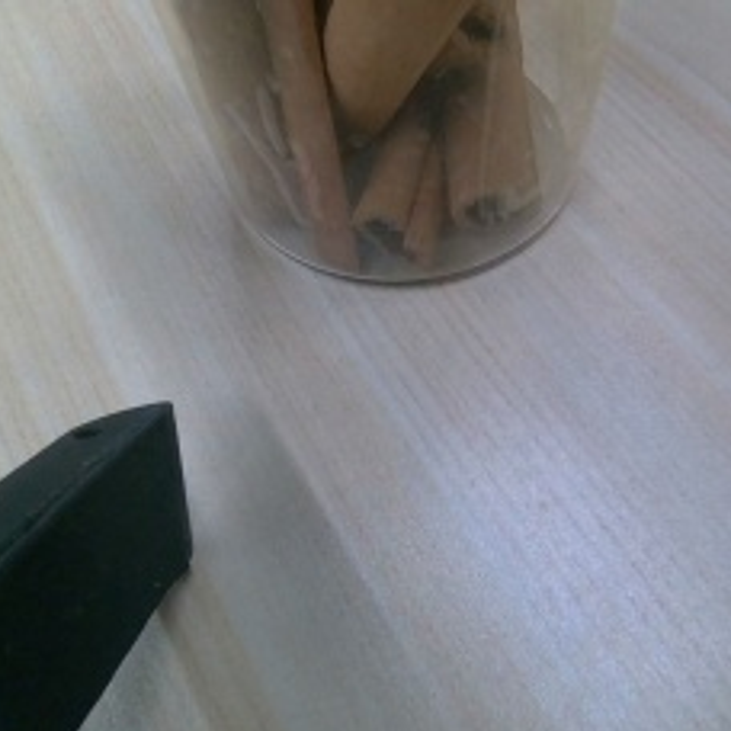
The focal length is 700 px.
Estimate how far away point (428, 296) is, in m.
0.115
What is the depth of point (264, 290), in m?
0.116
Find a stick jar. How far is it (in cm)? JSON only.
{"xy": [399, 110], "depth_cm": 9.4}
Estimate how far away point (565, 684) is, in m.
0.089
